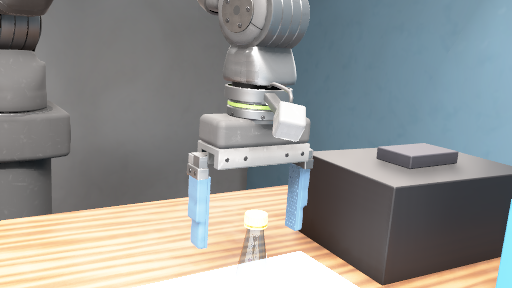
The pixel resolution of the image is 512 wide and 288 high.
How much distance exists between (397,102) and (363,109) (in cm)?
14.8

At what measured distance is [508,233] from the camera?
0.446m

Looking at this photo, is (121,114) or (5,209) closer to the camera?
(5,209)

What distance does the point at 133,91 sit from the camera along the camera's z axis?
1.962 meters

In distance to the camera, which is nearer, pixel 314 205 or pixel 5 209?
pixel 314 205

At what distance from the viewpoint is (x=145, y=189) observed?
207.9cm

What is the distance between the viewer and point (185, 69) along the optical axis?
2065 millimetres

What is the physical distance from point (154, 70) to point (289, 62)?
1591 millimetres

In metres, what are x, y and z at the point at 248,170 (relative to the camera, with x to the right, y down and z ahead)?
(-0.036, 0.126, 2.291)

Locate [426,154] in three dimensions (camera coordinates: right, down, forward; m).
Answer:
(0.225, 0.014, 0.638)

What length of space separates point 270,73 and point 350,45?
4.239ft

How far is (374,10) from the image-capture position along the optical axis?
62.13 inches

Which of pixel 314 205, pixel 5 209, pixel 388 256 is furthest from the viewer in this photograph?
pixel 5 209

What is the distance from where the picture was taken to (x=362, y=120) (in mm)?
1650

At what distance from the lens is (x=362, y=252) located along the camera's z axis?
1.926 ft

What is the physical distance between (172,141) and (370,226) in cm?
161.2

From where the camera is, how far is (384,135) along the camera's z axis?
1571 millimetres

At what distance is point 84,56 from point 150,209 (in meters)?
1.254

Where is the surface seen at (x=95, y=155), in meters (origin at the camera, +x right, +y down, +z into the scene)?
(-0.643, 0.046, 1.931)

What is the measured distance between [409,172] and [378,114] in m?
1.010

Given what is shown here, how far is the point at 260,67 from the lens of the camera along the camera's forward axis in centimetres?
45.3

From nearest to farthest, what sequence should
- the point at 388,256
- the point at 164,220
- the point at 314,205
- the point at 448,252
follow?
the point at 388,256 → the point at 448,252 → the point at 314,205 → the point at 164,220

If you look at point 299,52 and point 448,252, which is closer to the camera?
point 448,252
